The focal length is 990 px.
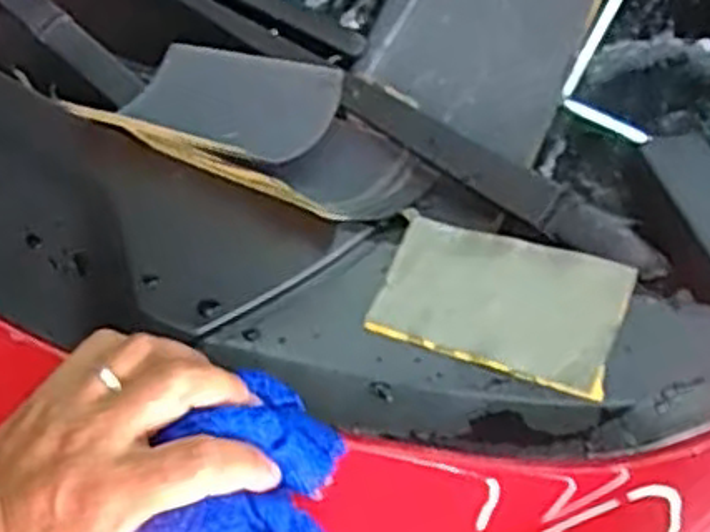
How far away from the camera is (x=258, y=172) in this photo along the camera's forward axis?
1.792 feet

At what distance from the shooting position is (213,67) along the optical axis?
65.8 centimetres

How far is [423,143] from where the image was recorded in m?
0.579

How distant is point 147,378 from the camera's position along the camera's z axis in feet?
1.413

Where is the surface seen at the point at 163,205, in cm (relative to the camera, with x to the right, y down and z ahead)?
(-11.1, -3.5, 57.1)

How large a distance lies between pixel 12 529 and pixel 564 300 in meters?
0.273

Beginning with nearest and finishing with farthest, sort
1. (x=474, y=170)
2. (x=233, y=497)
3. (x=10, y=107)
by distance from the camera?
1. (x=233, y=497)
2. (x=474, y=170)
3. (x=10, y=107)

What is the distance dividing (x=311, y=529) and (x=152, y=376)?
0.314 feet

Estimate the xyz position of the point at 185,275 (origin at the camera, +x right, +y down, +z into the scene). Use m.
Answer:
(-0.091, 0.005, 0.531)

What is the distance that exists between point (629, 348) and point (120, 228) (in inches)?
11.32

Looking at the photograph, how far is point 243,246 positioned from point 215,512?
0.170 metres

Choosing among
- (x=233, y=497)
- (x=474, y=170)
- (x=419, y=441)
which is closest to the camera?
(x=233, y=497)

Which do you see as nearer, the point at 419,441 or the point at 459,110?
the point at 419,441

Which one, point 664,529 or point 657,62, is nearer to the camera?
point 664,529

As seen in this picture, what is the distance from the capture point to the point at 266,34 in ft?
2.177

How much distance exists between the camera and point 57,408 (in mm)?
436

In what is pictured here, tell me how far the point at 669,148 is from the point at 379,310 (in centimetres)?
17.9

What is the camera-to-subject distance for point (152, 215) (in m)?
0.568

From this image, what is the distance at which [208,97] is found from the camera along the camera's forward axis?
65.0 cm

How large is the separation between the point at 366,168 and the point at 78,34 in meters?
0.269

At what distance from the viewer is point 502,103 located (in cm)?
60.4

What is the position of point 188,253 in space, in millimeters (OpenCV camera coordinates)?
(-91, -7, 539)

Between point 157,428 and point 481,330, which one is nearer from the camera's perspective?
point 157,428
